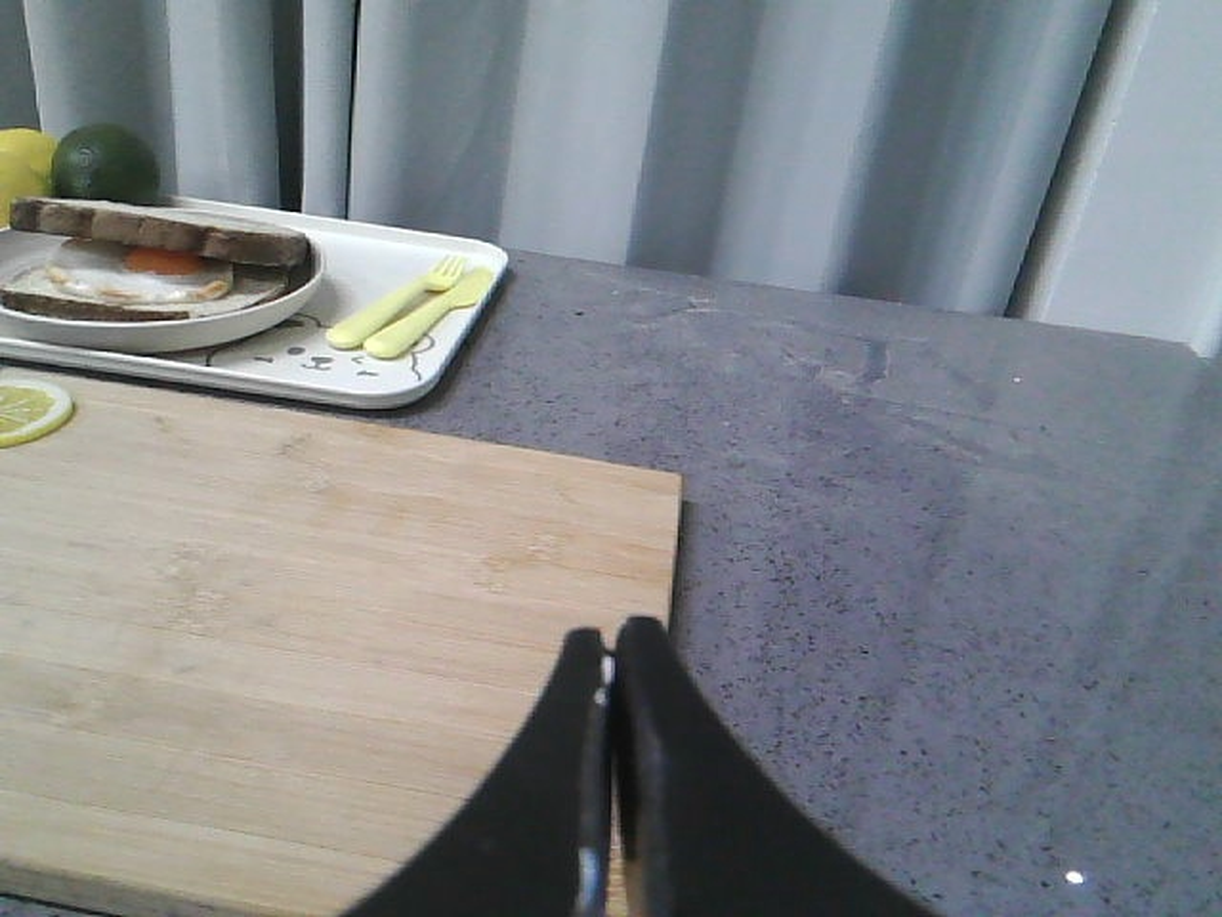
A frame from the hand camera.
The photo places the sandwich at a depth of 53 centimetres.
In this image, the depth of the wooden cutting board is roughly 30 centimetres.
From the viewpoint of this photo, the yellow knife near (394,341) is 54 centimetres away.
